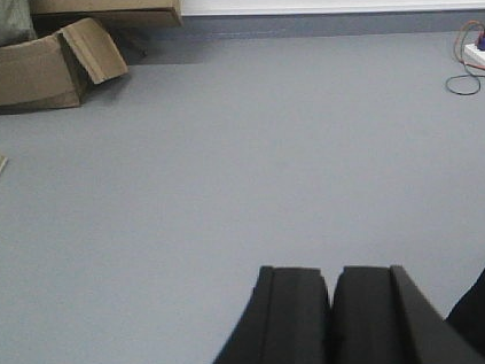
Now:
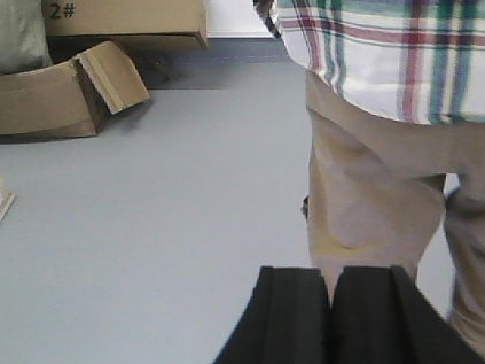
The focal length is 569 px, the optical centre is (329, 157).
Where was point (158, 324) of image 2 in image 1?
[150, 258]
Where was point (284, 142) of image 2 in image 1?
[258, 107]
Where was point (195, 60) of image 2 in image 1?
[169, 37]
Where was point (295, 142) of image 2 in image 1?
[268, 107]
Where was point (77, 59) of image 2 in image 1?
[60, 33]
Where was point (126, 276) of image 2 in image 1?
[118, 221]
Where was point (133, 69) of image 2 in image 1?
[112, 45]
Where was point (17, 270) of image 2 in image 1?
[16, 220]
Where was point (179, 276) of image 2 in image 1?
[167, 219]
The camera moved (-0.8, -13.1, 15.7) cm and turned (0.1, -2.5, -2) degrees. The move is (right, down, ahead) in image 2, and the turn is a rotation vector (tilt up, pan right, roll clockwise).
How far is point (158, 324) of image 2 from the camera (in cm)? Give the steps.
Same point in image 1: (150, 258)
Lens distortion: small
Corrected for the turn = (150, 258) rotated by (-0.1, 2.5, 2) degrees = (174, 252)
Disparity in y = 252 - 324 = -72 px
Pixels from centre = 252 - 157 = 95 px
Depth = (focal length * move down - pixels from centre * move ahead) / disparity = (569 * (-13.1) - 95 * 15.7) / (-72) = (-7453.9 - 1491.5) / (-72) = -8945.4 / (-72) = 124.2 cm
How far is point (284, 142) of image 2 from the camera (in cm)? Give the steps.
Same point in image 1: (258, 107)
Lens distortion: small
Corrected for the turn = (258, 107) rotated by (-0.1, 2.5, 2) degrees = (285, 106)
Disparity in y = 106 - 142 = -36 px
Pixels from centre = 106 - 157 = -51 px
Depth = (focal length * move down - pixels from centre * move ahead) / disparity = (569 * (-13.1) - (-51) * 15.7) / (-36) = (-7453.9 - (-800.7)) / (-36) = -6653.2 / (-36) = 184.8 cm
